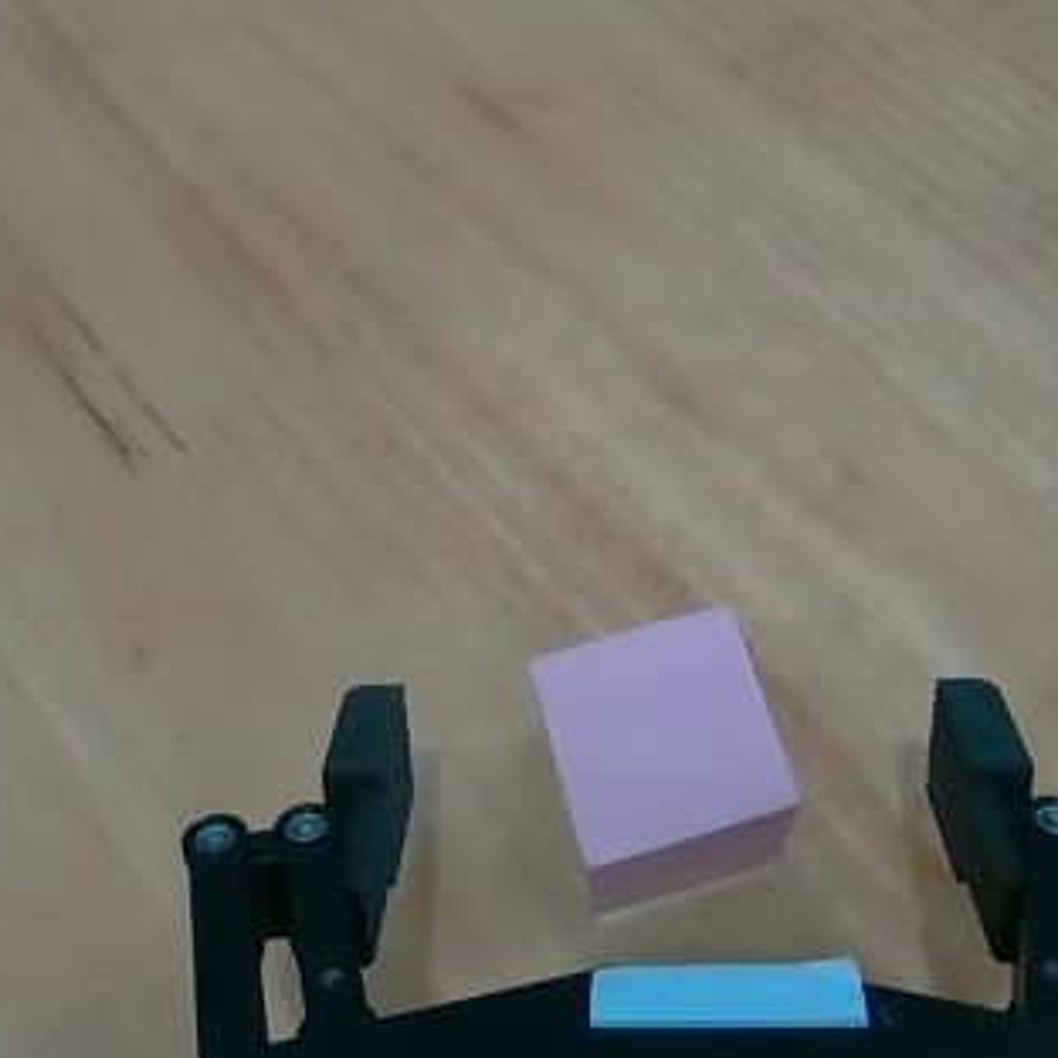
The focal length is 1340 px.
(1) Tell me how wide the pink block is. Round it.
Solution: about 3 centimeters
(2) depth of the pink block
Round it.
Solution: about 18 centimeters
